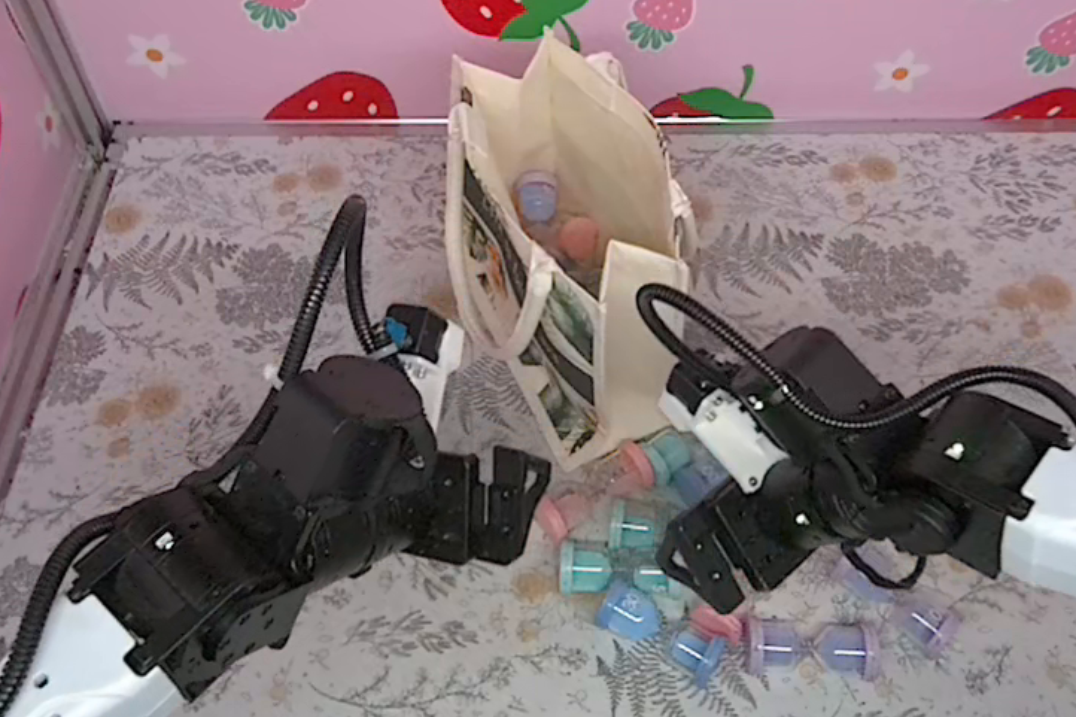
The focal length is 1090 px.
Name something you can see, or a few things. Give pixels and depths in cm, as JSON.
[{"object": "purple hourglass right cluster", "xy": [951, 638], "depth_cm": 85.8}]
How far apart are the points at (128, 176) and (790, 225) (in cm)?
72.3
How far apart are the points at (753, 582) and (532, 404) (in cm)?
36.4
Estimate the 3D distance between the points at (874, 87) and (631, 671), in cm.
70.7
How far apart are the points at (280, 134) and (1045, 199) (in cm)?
84.7
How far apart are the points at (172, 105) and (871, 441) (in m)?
0.934
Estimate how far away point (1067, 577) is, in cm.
51.0
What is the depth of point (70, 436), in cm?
99.5
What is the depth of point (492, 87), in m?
0.927
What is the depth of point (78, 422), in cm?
100.2
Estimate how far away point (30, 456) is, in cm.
98.3
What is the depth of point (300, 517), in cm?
52.4
